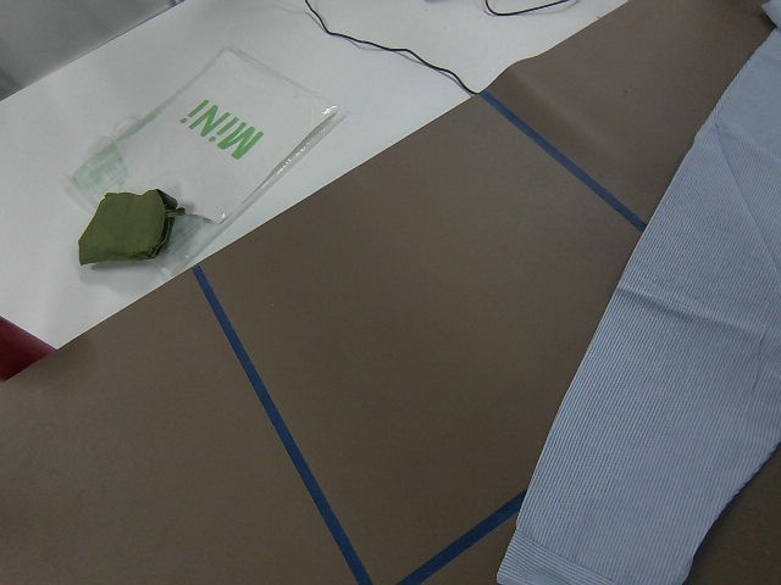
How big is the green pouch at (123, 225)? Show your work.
Actual size ≈ 12.6 cm
Edges: (85, 229), (172, 222)
Size in the image = sqrt((172 - 85)^2 + (229 - 222)^2) = 87 px
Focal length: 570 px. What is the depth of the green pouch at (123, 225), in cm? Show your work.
Depth = focal length * actual size / size in the image = 570 * 12.6 / 87 = 82.6 cm
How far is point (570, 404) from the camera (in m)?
0.494
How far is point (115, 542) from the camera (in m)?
0.506
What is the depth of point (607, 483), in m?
0.456
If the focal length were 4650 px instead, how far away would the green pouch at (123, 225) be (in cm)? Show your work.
Depth = focal length * actual size / size in the image = 4650 * 12.6 / 87 = 673.4 cm
